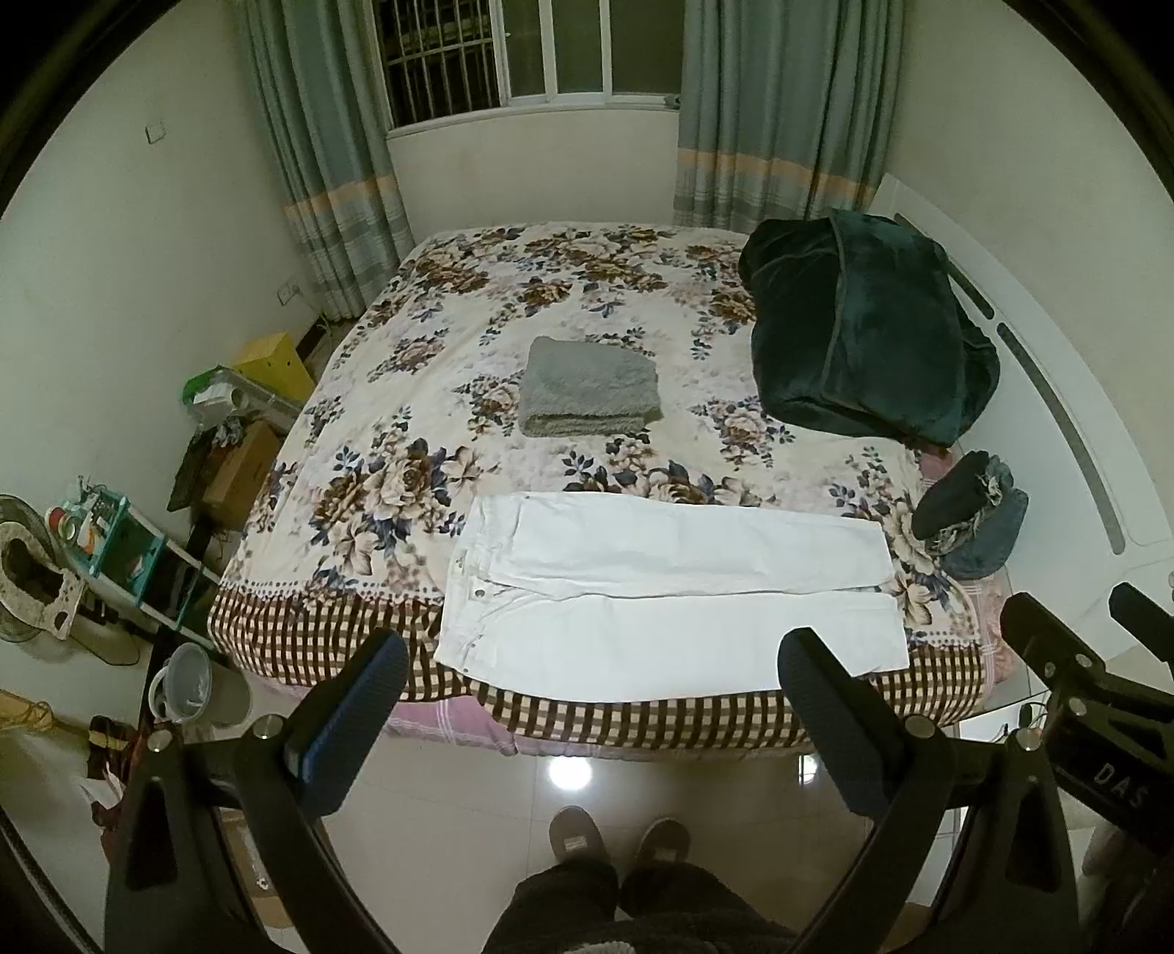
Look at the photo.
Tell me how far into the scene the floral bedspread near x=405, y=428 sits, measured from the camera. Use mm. around 1070 millimeters
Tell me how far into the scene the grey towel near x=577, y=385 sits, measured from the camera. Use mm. around 1003 millimeters
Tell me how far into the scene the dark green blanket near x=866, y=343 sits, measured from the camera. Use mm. around 905 millimeters
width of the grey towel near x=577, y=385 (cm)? around 31.3 centimeters
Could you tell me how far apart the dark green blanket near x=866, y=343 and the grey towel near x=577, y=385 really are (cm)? around 71.6 centimeters
